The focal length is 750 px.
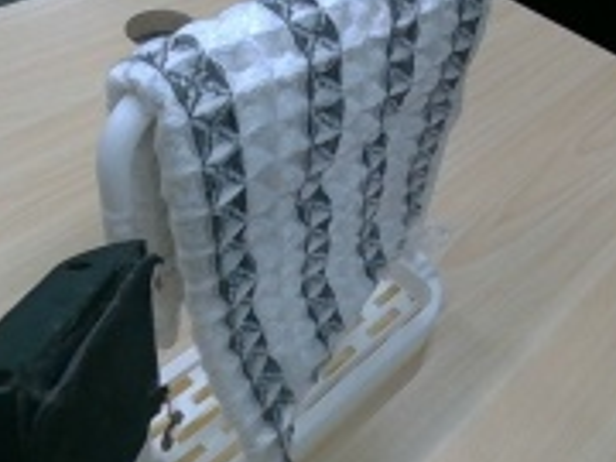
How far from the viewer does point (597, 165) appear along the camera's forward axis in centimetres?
45.5

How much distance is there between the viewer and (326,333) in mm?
237

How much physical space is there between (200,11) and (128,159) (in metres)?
0.398

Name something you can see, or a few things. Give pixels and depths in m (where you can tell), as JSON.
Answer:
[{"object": "textured cloth", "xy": [313, 162], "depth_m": 0.192}, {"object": "small white rack", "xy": [347, 371]}]

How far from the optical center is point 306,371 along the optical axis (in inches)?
9.04

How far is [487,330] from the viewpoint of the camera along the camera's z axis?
0.361 m

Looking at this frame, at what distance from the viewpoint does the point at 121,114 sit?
0.154 meters

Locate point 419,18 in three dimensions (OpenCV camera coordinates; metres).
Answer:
(0.031, -0.058, 0.203)

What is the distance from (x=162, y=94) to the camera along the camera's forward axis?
148 millimetres

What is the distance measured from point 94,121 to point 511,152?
0.251m

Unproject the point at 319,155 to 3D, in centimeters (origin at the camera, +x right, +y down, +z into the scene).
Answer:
(0.3, -2.0, 19.3)

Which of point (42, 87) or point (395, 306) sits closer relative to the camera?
point (395, 306)

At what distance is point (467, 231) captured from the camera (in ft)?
1.330

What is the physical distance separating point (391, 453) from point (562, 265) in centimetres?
15.2

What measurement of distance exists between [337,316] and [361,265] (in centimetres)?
2.1

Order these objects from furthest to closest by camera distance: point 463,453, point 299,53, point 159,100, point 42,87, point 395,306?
point 42,87
point 395,306
point 463,453
point 299,53
point 159,100

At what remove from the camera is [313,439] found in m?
0.294

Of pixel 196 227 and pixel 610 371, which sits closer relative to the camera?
pixel 196 227
